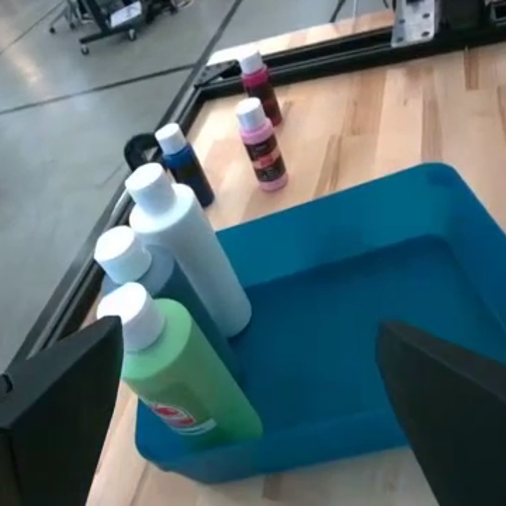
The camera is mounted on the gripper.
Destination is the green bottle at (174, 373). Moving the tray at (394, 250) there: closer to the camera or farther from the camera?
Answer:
closer
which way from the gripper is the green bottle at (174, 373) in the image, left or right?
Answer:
left
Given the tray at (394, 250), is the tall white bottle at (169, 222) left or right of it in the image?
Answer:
left
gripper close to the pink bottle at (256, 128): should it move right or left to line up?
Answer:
right
